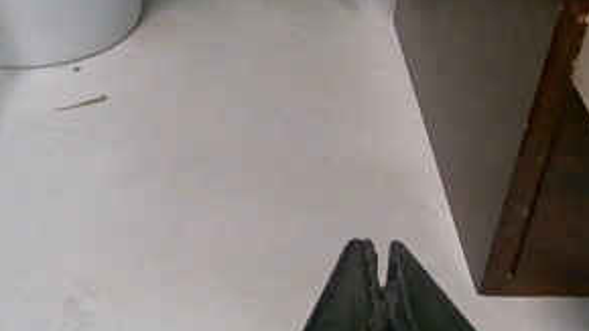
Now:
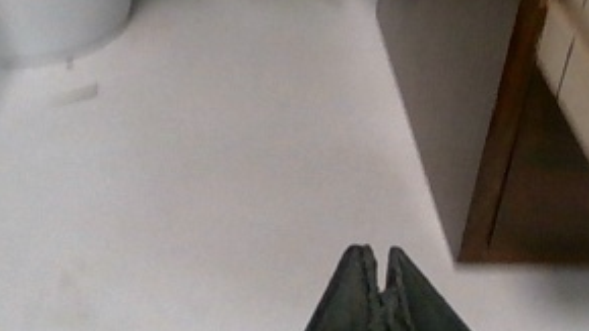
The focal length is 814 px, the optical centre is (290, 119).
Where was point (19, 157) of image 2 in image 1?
[22, 168]
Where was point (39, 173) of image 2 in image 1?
[43, 185]
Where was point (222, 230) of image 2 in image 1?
[233, 250]
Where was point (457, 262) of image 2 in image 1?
[480, 289]
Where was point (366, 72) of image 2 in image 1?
[384, 81]
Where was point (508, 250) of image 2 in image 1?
[534, 277]
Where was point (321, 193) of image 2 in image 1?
[337, 211]
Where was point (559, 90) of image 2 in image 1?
out of view
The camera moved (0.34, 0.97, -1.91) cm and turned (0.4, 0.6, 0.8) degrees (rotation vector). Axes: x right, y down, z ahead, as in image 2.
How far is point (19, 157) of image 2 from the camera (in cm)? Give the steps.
In image 1: (22, 168)
Lens distortion: small
With the camera's turn undone = (22, 168) rotated by (-0.4, -0.6, -0.8) degrees = (13, 178)
Shift in y = 178 − 157 = 21 px
Pixels from centre = 178 − 119 = 59 px
Depth = (focal length × move down − pixels from centre × move ahead) / shift = (814 × 0.97 − 59 × (-1.91)) / 21 = (789.58 − (-112.69)) / 21 = 902.27 / 21 = 43.0 cm
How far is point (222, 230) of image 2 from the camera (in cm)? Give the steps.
In image 1: (233, 250)
Lens distortion: small
With the camera's turn undone = (233, 250) rotated by (-0.4, -0.6, -0.8) degrees = (226, 257)
Shift in y = 257 − 230 = 27 px
Pixels from centre = 257 − 119 = 138 px
Depth = (focal length × move down − pixels from centre × move ahead) / shift = (814 × 0.97 − 138 × (-1.91)) / 27 = (789.58 − (-263.58)) / 27 = 1053.16 / 27 = 39.0 cm
